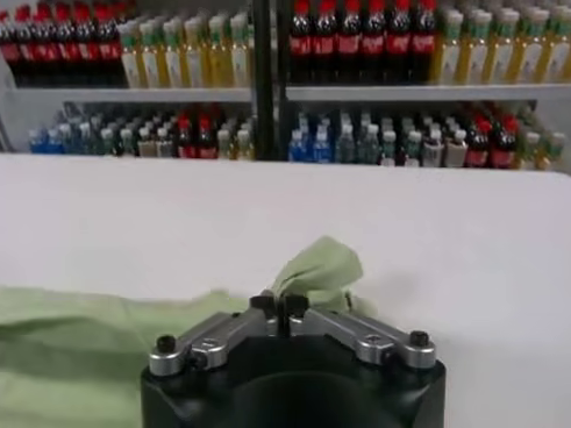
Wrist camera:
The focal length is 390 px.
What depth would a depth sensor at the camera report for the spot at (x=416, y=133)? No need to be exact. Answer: The z-distance from the camera to the spot at (x=416, y=133) is 4 ft.
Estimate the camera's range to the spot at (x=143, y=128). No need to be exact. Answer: In camera coordinates, the spot at (x=143, y=128) has a depth of 4 ft.
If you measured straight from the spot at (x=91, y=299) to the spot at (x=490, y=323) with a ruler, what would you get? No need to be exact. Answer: Straight-line distance, the spot at (x=91, y=299) to the spot at (x=490, y=323): 1 ft.
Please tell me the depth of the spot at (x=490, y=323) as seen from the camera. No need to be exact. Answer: The depth of the spot at (x=490, y=323) is 1 ft.
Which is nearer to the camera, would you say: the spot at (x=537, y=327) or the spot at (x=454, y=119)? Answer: The nearer to the camera, of the spot at (x=537, y=327) and the spot at (x=454, y=119), is the spot at (x=537, y=327).
